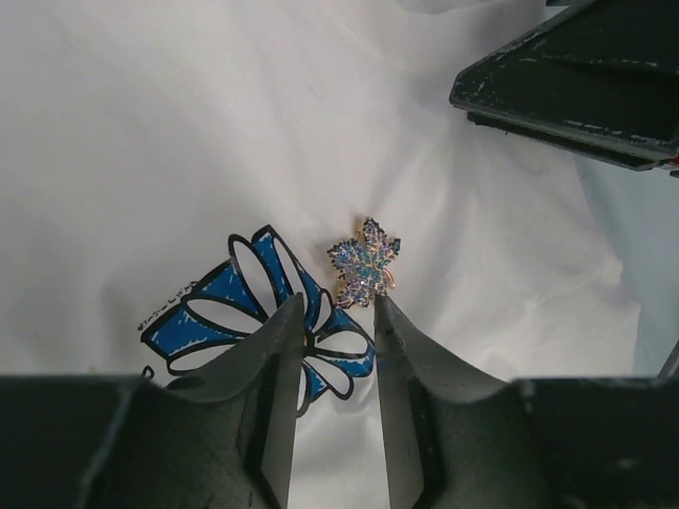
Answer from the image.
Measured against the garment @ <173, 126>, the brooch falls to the right in the image.
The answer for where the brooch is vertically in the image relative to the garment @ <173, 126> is down.
